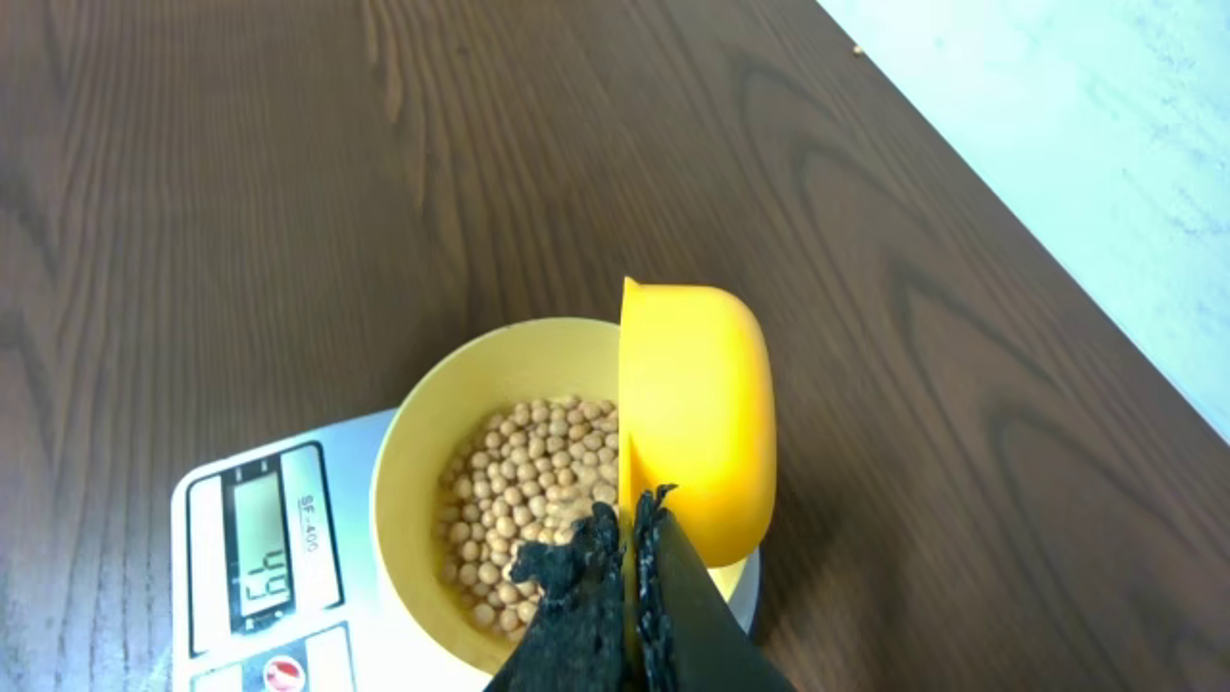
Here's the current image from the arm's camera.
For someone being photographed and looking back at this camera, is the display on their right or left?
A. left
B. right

B

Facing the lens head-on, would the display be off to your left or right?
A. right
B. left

A

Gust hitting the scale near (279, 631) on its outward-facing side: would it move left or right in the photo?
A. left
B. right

B

